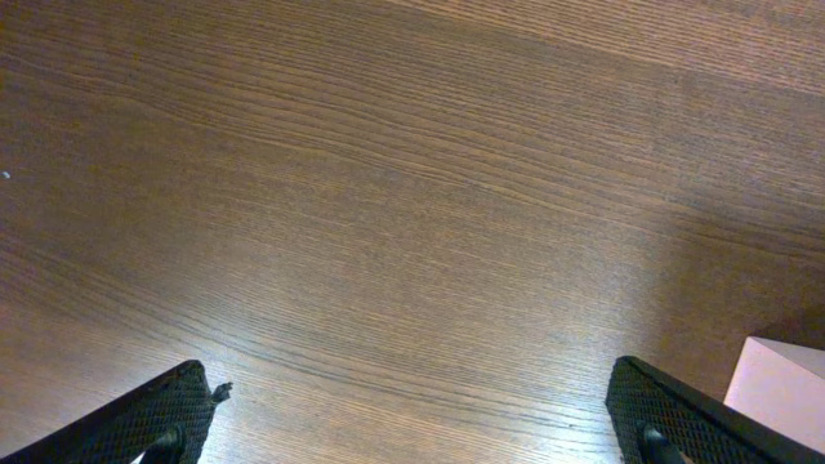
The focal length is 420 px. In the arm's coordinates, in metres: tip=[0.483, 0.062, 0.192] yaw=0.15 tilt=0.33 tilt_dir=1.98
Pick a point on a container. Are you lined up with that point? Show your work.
Container: at (780, 386)
Spot straight below the gripper: (440, 242)
Error right in the picture ≈ 0.200 m
Error up in the picture ≈ -0.073 m
Picture right, in the arm's axes = (cos(yaw), sin(yaw)) = (cos(0.15), sin(0.15)) = (0.989, 0.149)
Picture up, in the arm's axes = (-sin(yaw), cos(yaw)) = (-0.149, 0.989)
Move = error right × picture right + error up × picture up = 0.200 × (0.989, 0.149) + (-0.073) × (-0.149, 0.989) = (0.209, -0.042) m
Goal = tip + move = (0.483, 0.062) + (0.209, -0.042) = (0.692, 0.020) m
Length of the move = √(0.209² + (-0.042)²) = 0.213 m
Lined up (within 0.02 m)? 0.213 ≥ 0.02, so no
